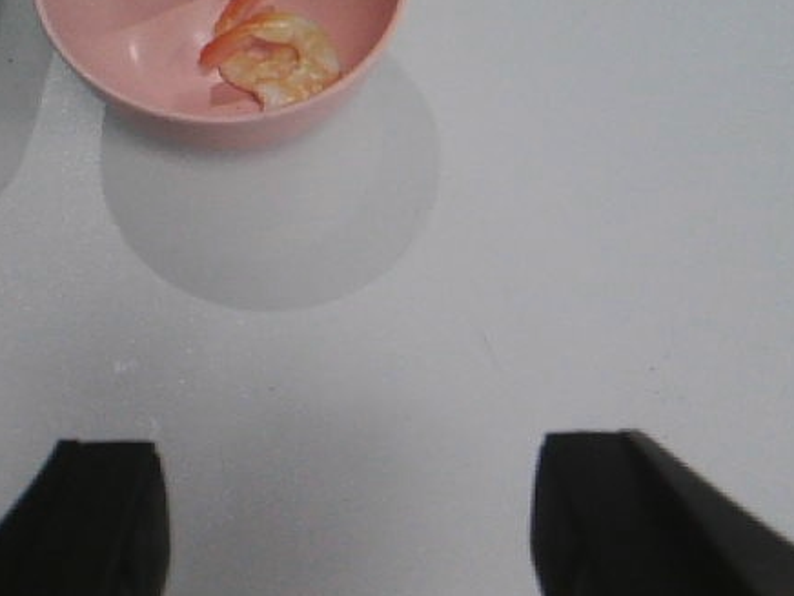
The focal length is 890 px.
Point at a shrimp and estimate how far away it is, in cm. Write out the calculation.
Location: (275, 55)
Endpoints: (231, 83), (323, 32)
Size in pixels = √((323 - 231)² + (83 - 32)²) = 105 px
Physical size ≈ 4.2 cm
Depth = focal length · physical size / size in pixels = 890 · 4.2 / 105 = 35.6 cm
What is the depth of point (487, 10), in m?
0.392
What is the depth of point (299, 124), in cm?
31.6
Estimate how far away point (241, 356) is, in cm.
32.8
